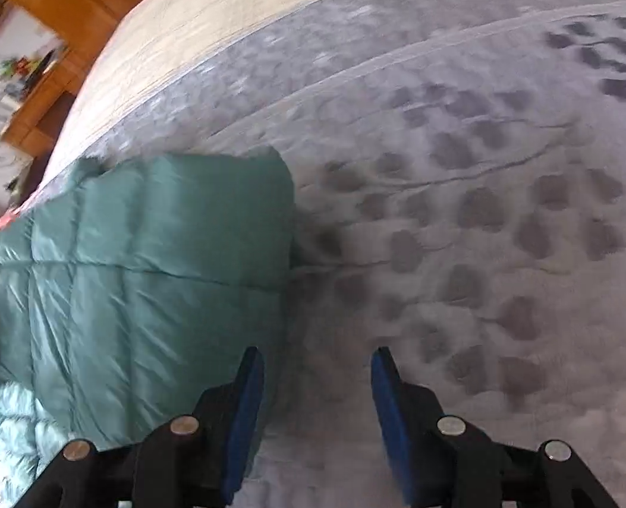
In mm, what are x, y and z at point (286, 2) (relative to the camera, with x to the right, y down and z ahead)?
(-28, -273, 325)

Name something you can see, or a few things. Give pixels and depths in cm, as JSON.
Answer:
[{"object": "lilac-grey quilt", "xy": [524, 237], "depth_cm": 14.3}]

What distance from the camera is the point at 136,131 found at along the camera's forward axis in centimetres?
36.6

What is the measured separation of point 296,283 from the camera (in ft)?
0.628

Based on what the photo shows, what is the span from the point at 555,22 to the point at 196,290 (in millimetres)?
280

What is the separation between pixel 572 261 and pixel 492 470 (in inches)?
4.42

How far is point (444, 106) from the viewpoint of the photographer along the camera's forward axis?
18.5cm

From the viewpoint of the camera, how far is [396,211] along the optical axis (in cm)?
17.8

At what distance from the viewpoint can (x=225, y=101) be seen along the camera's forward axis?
0.968 feet

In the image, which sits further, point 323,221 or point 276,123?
point 276,123

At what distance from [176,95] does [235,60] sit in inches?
3.13

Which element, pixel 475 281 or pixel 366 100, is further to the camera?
pixel 366 100

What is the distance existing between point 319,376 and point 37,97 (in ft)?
9.105

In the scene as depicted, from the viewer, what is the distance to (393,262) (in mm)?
169

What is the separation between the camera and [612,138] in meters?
0.133

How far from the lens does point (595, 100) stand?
142mm

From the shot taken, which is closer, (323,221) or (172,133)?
(323,221)

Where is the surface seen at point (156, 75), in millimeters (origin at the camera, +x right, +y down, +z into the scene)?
(-206, -239, 409)
